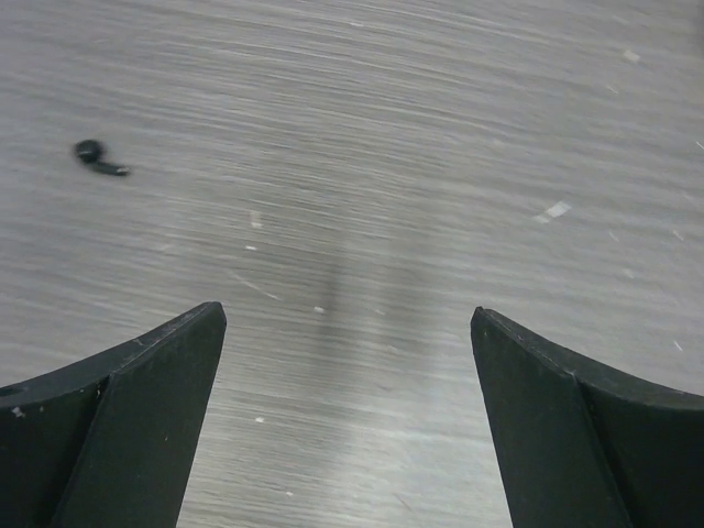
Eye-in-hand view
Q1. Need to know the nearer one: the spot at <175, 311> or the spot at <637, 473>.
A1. The spot at <637, 473>.

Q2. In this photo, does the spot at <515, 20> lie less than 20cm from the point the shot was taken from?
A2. No.

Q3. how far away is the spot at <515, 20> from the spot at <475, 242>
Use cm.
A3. 15.4cm.

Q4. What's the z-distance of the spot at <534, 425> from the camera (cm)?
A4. 9.9cm.

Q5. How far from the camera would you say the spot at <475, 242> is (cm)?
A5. 26.6cm.

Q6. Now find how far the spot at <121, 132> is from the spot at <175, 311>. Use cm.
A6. 11.7cm.

